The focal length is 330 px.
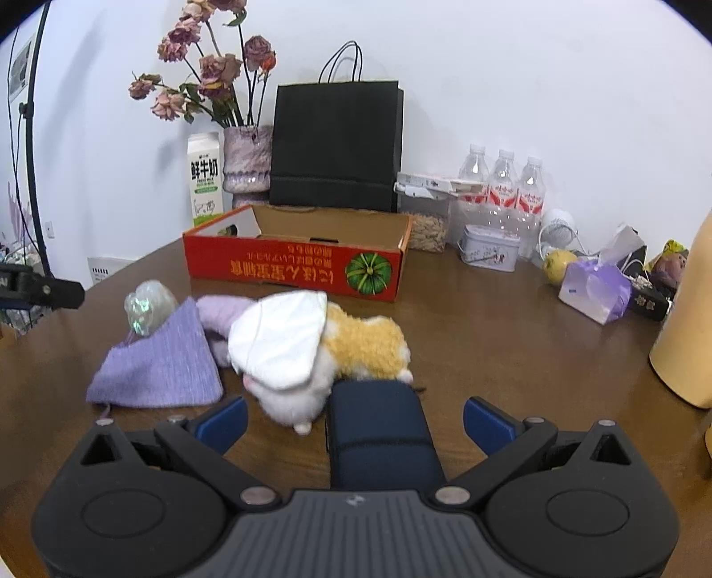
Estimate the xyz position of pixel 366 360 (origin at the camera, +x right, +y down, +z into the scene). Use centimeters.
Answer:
(0.8, 3.1, 25.9)

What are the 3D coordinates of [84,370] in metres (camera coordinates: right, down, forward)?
(-0.292, 0.052, 0.264)

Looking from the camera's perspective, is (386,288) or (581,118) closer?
(386,288)

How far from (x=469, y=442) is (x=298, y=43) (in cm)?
81.3

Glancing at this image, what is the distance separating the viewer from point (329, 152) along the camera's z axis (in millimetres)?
562

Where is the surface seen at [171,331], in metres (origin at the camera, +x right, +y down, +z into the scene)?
(-0.177, 0.010, 0.282)

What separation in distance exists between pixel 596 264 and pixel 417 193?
334 mm

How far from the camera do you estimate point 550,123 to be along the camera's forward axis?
50.8 centimetres

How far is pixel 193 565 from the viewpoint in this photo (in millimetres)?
35

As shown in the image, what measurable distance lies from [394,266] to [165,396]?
0.954 feet

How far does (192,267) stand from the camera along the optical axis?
461 mm

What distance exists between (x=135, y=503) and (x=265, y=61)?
0.591m

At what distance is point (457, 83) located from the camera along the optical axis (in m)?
0.523

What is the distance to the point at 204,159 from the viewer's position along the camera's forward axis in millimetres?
578

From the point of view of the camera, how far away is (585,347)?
35.5cm

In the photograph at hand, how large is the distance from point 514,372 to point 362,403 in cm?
17.8

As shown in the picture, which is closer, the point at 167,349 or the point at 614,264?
the point at 167,349

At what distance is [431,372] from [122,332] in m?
0.359

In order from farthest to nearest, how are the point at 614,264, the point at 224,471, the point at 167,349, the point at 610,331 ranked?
the point at 614,264, the point at 610,331, the point at 167,349, the point at 224,471

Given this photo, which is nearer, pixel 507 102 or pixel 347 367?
pixel 347 367

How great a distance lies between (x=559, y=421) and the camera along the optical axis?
24.7 centimetres

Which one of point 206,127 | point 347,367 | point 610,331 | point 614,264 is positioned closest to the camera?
point 347,367

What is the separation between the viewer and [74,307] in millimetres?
163
